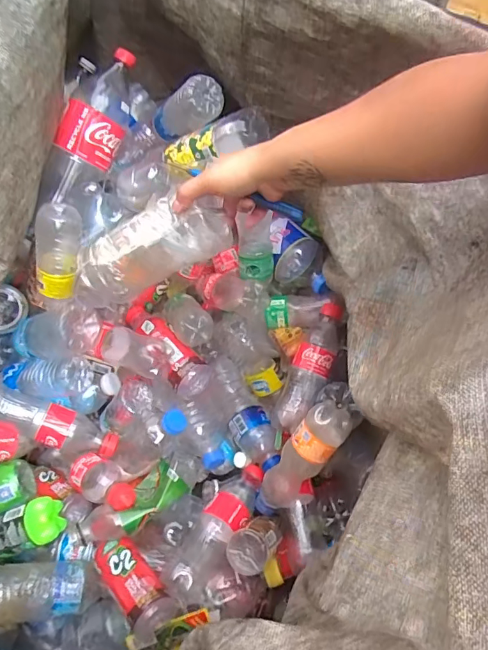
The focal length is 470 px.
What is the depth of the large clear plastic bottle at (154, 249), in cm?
54.0
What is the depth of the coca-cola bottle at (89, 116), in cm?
73.7
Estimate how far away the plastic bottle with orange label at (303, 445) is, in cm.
59.7
